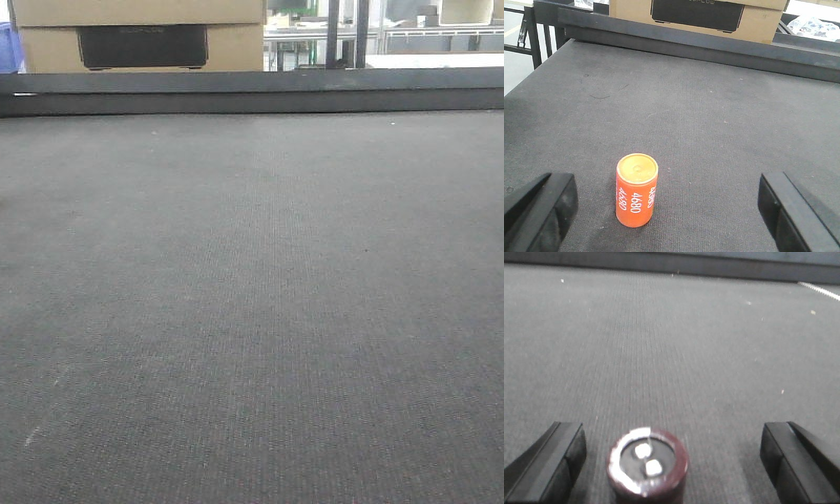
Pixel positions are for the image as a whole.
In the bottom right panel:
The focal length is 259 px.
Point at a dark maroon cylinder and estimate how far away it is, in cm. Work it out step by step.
Pixel: (647, 464)
Opposite edges: (606, 465), (687, 465)
Apparent size = 687 - 606 = 81 px
Actual size: about 2.9 cm
Distance = focal length * actual size / apparent size = 259 * 2.9 / 81 = 9.3 cm
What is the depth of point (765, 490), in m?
0.134
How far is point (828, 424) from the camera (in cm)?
18.7
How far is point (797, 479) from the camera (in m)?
0.079
